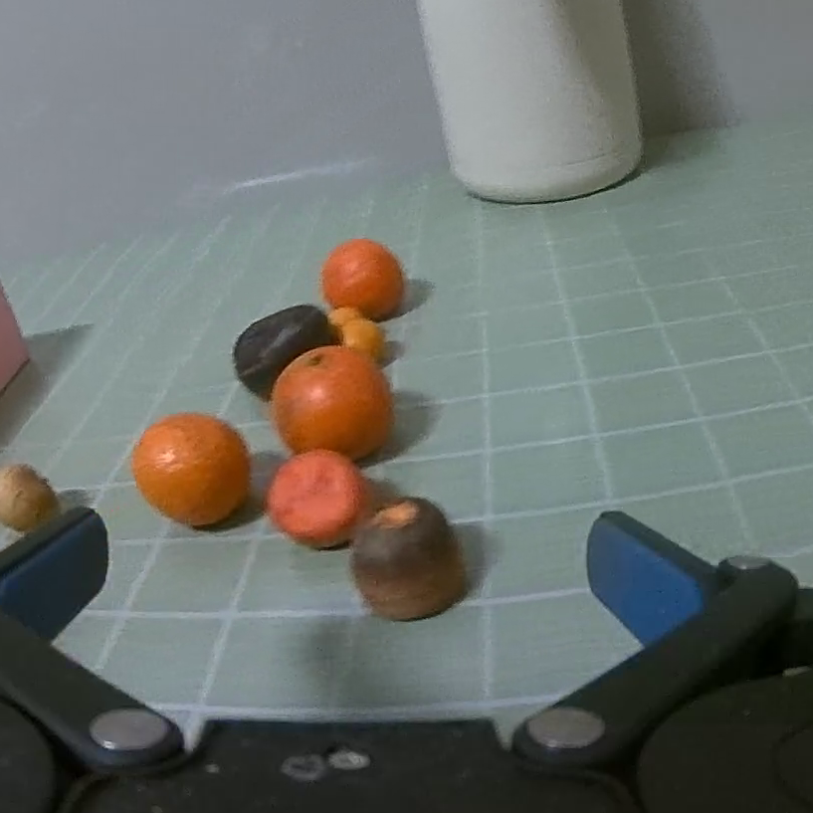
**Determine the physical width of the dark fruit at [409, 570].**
The dark fruit at [409, 570] is roughly 2.9cm across.

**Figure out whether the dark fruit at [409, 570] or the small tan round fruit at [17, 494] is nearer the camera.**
In the comparison between the small tan round fruit at [17, 494] and the dark fruit at [409, 570], the closer to the camera is the dark fruit.

